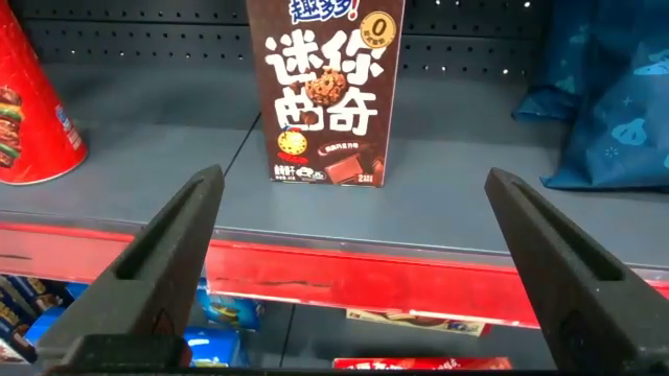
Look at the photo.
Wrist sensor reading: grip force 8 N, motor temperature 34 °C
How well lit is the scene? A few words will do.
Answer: Fairly bright and evenly lit
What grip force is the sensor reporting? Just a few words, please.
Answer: 8 N
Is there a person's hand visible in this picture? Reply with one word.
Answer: No
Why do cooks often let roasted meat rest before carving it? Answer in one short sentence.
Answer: Resting helps the meat hold on to its juices when it is cut.
I want to know how far the surface at [571, 205] is from the camera.
Answer: ~260 mm
What distance separates the cookie box near [326, 94] from the camera?
Answer: ~225 mm
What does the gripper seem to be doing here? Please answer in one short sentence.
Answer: It seems to be lining up to grasp a brown box standing on a store shelf.
which is nearer, the surface at [625, 133] or the surface at [545, 283]
Answer: the surface at [545, 283]
Distance from the surface at [545, 283] to the cookie box near [326, 94]?
Answer: ~171 mm
